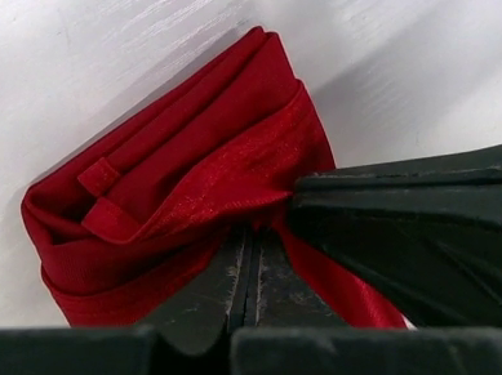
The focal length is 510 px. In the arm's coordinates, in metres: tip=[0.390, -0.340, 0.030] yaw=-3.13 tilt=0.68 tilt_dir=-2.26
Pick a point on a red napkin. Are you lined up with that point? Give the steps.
Red napkin: at (130, 218)
Where the gripper would land, going straight down: (237, 216)
Error right in the image ~ -0.036 m
Error up in the image ~ 0.014 m
Image right, in the arm's axes = (cos(yaw), sin(yaw)) = (cos(-3.13), sin(-3.13)) = (-1.000, -0.012)
Image up, in the arm's axes = (-sin(yaw), cos(yaw)) = (0.012, -1.000)
Move = error right * image right + error up * image up = -0.036 * (-1.000, -0.012) + 0.014 * (0.012, -1.000) = (0.036, -0.014) m
New position = tip + move = (0.390, -0.340) + (0.036, -0.014) = (0.426, -0.354) m
Distance to move = sqrt(0.036**2 + (-0.014)**2) = 0.039 m
Lined up (within 0.02 m)? 0.039 >= 0.02, so no
